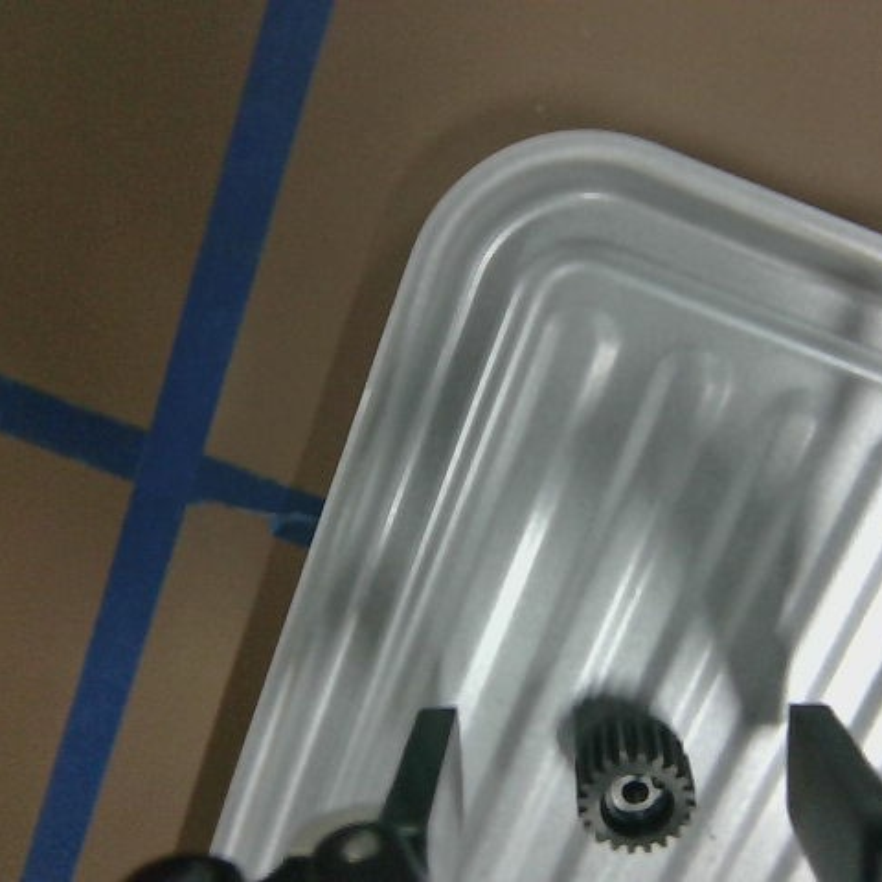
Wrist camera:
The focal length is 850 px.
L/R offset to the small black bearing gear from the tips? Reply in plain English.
Looks like 2 millimetres right.
